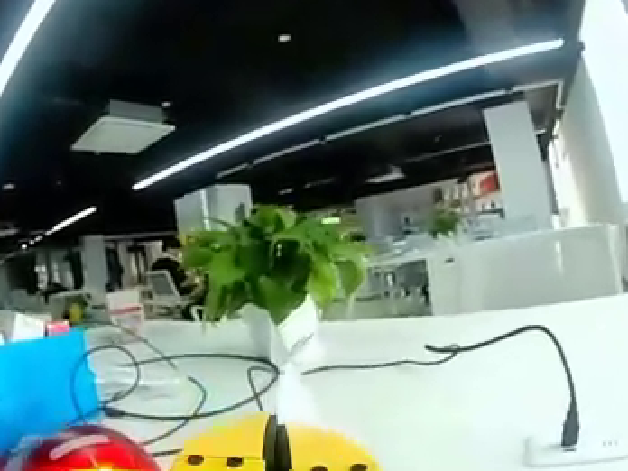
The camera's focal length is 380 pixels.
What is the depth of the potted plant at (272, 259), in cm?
70.8
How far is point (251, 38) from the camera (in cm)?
285.0
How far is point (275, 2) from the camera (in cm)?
243.2
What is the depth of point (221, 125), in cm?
428.1
